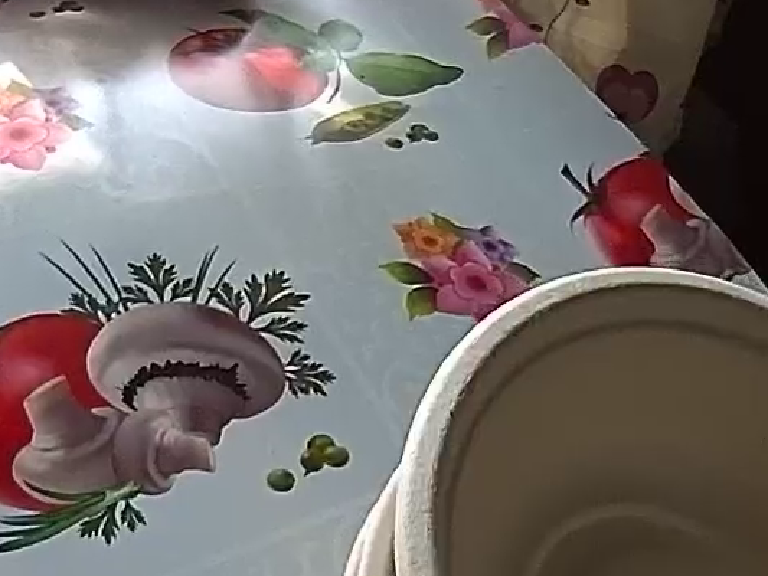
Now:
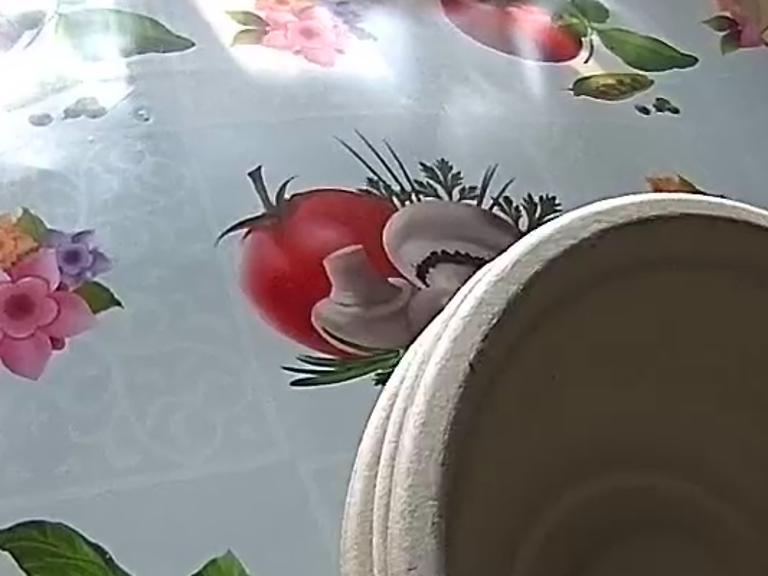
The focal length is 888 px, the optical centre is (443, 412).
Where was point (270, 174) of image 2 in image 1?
out of view
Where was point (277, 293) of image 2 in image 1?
out of view
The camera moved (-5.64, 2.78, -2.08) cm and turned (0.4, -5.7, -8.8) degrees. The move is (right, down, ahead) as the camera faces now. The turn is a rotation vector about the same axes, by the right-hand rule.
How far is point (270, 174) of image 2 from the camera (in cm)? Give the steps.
Match in image 1: out of view, so can't triangulate
Depth by eye ~ 27.2 cm
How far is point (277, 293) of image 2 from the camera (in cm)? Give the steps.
Match in image 1: out of view, so can't triangulate
Depth by eye ~ 24.7 cm
